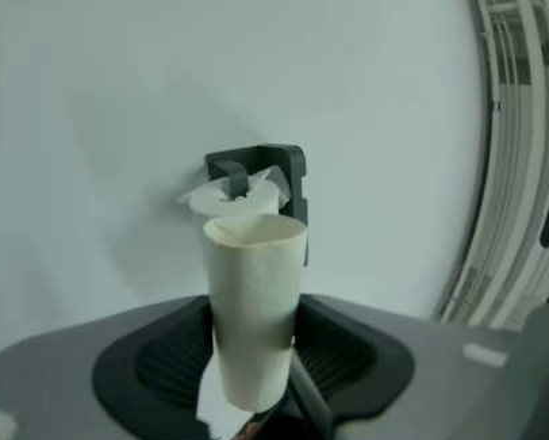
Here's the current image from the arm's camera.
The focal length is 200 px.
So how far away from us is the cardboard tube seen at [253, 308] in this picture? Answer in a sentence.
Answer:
As far as I can tell, the cardboard tube seen at [253, 308] is 9.4 cm from the camera.
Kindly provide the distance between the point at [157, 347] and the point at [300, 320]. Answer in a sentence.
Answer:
The straight-line distance between the point at [157, 347] and the point at [300, 320] is 7.2 cm.
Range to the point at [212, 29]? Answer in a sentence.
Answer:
The estimated depth of the point at [212, 29] from the camera is 19.3 cm.
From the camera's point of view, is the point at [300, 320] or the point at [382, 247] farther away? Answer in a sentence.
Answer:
In this photo, of the point at [382, 247] and the point at [300, 320], the more distant one is the point at [382, 247].
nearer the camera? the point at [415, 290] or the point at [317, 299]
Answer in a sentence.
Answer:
The nearer to the camera, of the point at [415, 290] and the point at [317, 299], is the point at [317, 299].
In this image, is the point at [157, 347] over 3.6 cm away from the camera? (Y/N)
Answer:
Y.
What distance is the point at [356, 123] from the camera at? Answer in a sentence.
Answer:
The distance from the camera to the point at [356, 123] is 34.7 cm.
